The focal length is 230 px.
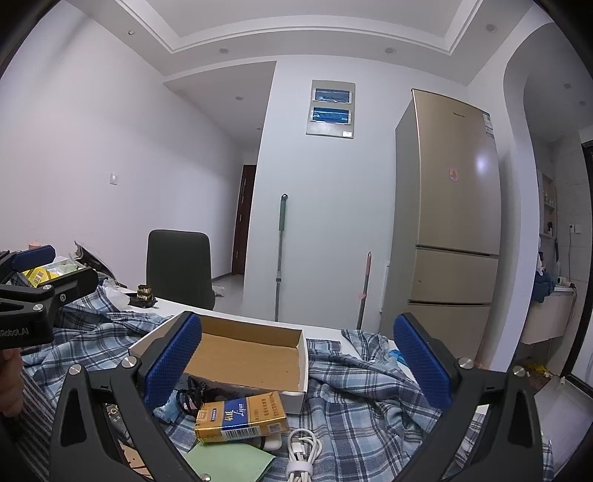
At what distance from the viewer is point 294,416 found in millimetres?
222

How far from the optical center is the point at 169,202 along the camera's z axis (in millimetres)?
2306

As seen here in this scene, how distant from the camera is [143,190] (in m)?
1.85

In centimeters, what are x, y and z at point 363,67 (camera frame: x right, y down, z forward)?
(54.8, -145.2, 134.8)

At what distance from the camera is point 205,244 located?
1.15 metres

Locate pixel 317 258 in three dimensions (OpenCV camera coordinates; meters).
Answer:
(0.142, 0.068, 1.462)

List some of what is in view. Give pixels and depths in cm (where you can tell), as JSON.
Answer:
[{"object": "gold cigarette pack", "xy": [241, 417], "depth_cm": 16.6}, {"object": "black hair tie", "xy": [189, 397]}, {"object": "blue plaid shirt", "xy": [371, 400], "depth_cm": 24.3}, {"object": "white cable", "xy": [302, 451]}, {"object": "empty cardboard box", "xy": [245, 356], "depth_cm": 34.9}]

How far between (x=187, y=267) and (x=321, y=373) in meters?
1.00

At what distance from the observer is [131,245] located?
5.829 ft

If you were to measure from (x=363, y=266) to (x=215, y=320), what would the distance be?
117.3 cm

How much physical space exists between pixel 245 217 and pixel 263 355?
13.231 feet

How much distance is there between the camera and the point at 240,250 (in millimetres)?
4235

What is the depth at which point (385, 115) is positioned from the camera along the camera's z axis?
4.426 ft

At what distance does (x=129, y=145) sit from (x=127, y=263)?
1.12 m

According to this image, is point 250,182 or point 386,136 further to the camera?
point 250,182

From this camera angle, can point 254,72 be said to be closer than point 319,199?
No

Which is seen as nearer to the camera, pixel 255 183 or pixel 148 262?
pixel 148 262

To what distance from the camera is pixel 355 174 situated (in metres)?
1.41
